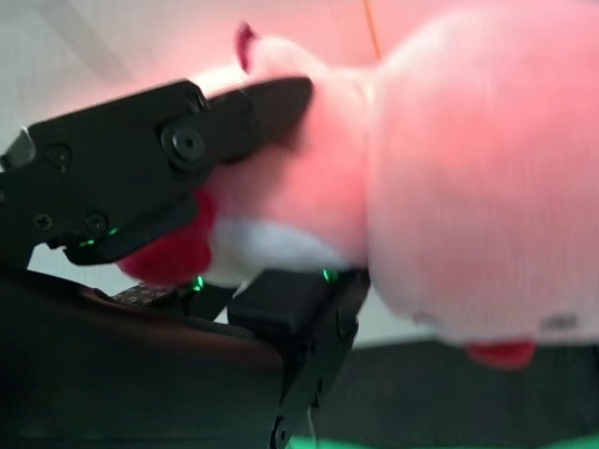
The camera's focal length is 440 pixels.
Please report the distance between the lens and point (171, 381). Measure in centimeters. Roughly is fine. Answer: 7 centimeters
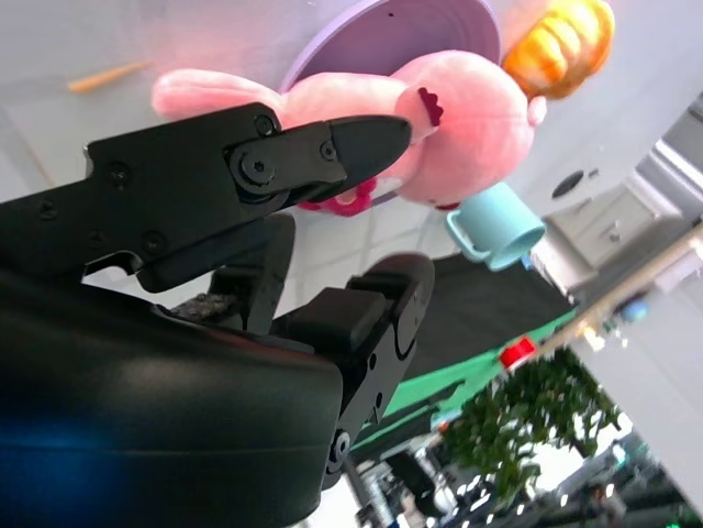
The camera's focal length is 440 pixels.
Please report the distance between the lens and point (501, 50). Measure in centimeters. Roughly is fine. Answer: 32 centimeters
